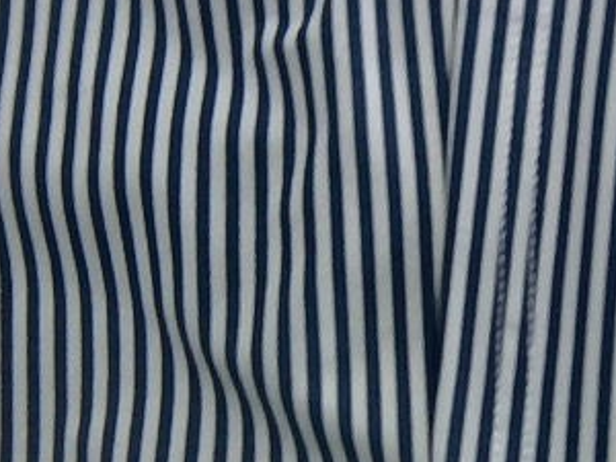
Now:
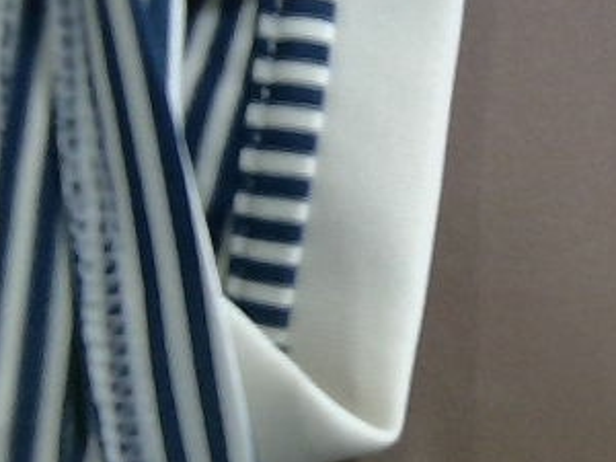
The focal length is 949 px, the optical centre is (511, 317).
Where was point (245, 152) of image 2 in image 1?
out of view
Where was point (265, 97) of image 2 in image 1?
out of view
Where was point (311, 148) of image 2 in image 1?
out of view
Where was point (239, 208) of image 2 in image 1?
out of view
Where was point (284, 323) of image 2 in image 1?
out of view
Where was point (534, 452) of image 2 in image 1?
out of view
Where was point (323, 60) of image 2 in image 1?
out of view
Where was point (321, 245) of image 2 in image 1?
out of view
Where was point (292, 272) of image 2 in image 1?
out of view
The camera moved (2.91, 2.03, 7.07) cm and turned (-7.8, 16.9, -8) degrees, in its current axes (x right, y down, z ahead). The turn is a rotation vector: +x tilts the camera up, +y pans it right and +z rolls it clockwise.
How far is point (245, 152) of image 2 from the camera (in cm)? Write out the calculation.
In image 1: out of view, so can't triangulate
Depth by eye ≈ 14.1 cm
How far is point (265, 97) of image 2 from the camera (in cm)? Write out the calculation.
In image 1: out of view, so can't triangulate
Depth by eye ≈ 14.0 cm
